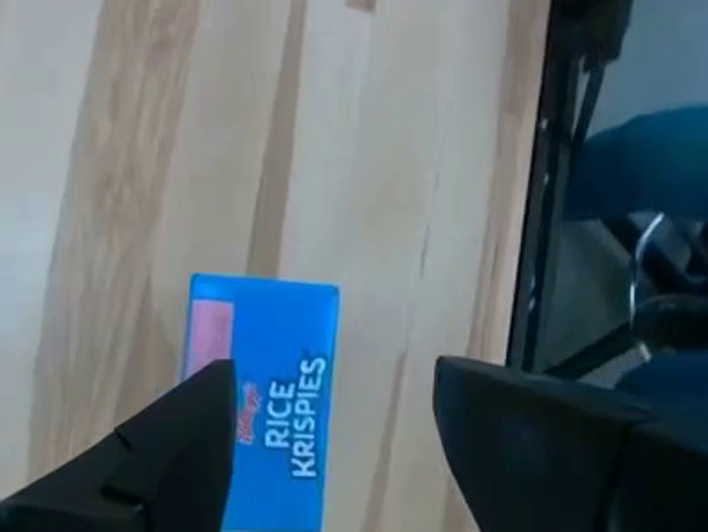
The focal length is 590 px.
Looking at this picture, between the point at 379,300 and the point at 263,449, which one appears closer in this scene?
the point at 263,449

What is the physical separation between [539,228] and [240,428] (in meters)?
0.228

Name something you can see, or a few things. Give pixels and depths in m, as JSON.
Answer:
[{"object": "flat blue box", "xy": [265, 403], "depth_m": 0.156}]

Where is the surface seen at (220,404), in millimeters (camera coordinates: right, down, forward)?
(-20, 21, 85)

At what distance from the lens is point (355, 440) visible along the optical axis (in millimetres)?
290

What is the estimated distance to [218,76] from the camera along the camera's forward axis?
0.281m

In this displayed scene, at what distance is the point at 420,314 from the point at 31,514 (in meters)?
0.276

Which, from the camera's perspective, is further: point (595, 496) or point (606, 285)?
point (606, 285)

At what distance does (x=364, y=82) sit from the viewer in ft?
0.997

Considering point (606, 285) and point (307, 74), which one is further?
point (606, 285)

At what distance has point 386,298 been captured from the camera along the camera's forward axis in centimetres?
30.1

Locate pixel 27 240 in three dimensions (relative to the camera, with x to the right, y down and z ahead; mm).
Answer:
(-148, -12, 249)

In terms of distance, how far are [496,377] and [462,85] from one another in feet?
0.850

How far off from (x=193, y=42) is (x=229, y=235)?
95mm

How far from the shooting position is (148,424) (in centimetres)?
7.4

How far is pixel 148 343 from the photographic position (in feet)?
0.861

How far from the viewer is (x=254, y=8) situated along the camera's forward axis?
0.289m

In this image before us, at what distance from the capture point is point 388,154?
306 millimetres
